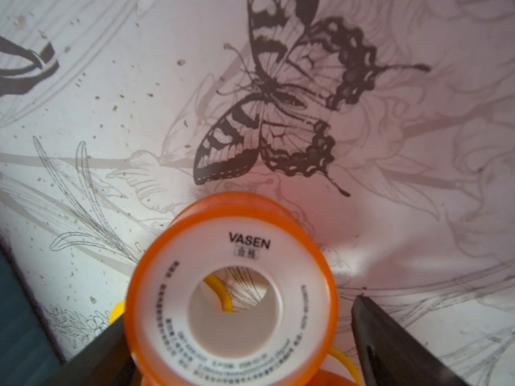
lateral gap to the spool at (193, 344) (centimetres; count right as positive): -2.1
